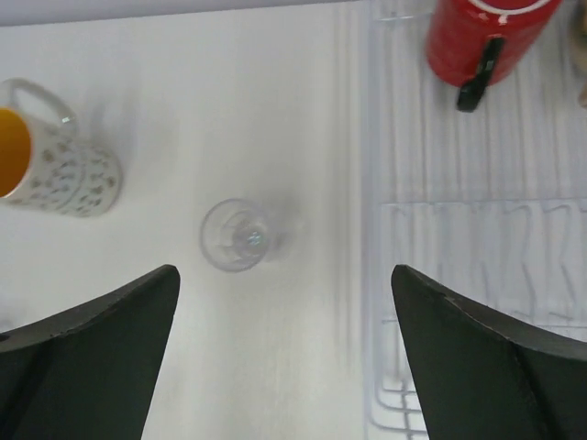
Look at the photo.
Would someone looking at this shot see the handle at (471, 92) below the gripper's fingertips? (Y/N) N.
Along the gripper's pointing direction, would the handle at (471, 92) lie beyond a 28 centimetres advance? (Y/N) N
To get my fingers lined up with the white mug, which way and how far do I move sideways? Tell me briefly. Approximately 21.1 centimetres left.
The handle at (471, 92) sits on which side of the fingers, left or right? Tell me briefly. Should be right.
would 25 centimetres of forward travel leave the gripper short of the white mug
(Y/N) N
